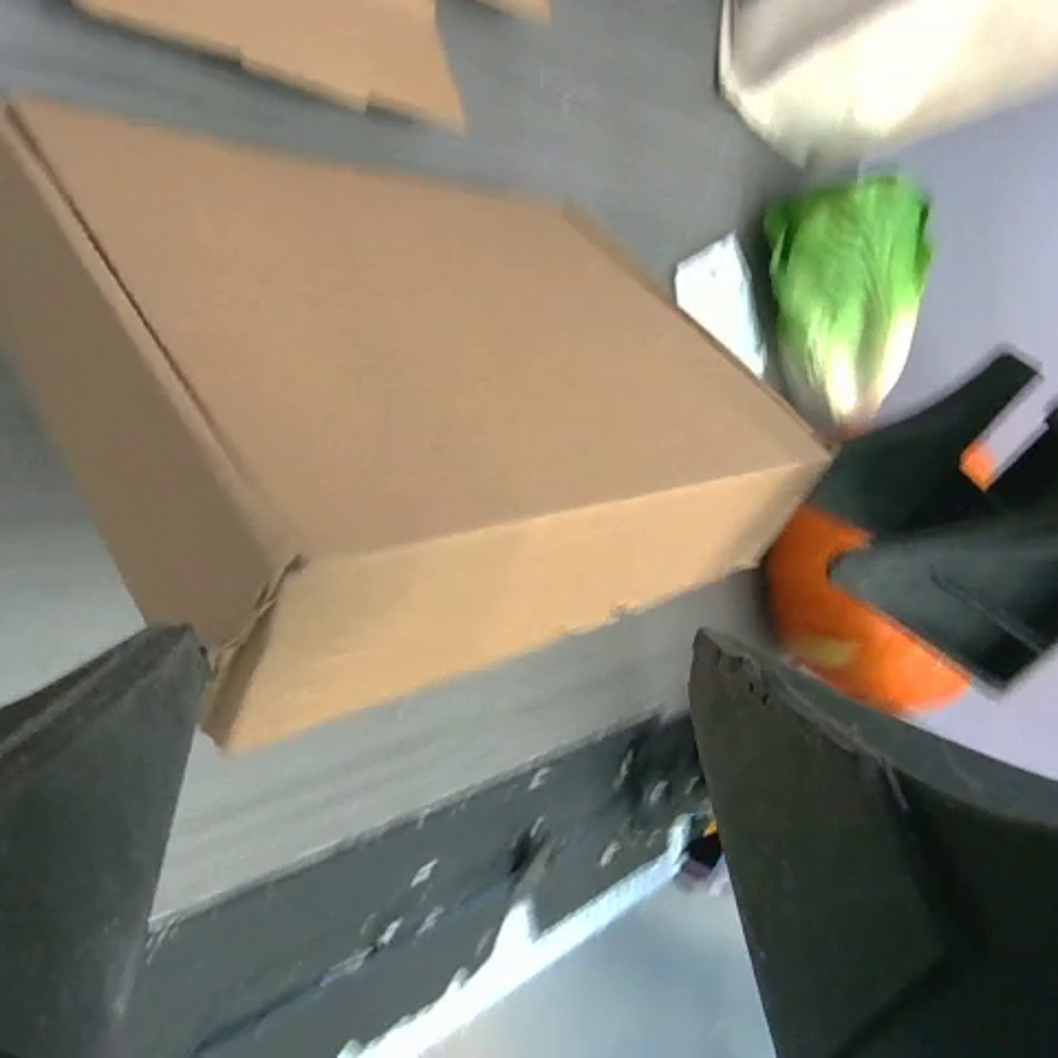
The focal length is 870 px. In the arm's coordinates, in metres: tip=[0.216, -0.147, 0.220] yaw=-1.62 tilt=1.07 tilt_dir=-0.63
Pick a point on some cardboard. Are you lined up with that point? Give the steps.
Cardboard: at (389, 430)
Where the gripper would land if it went straight down: (310, 616)
Error right in the picture ≈ 0.033 m
Error up in the picture ≈ 0.040 m
Picture right, in the arm's axes = (cos(yaw), sin(yaw)) = (cos(-1.62), sin(-1.62)) = (-0.049, -0.999)
Picture up, in the arm's axes = (-sin(yaw), cos(yaw)) = (0.999, -0.049)
Move = error right · picture right + error up · picture up = 0.033 · (-0.049, -0.999) + 0.040 · (0.999, -0.049) = (0.038, -0.035) m
New position = tip + move = (0.216, -0.147) + (0.038, -0.035) = (0.254, -0.182) m
Length of the move = √(0.038² + (-0.035)²) = 0.052 m
Lined up (within 0.02 m)? 0.052 ≥ 0.02, so no
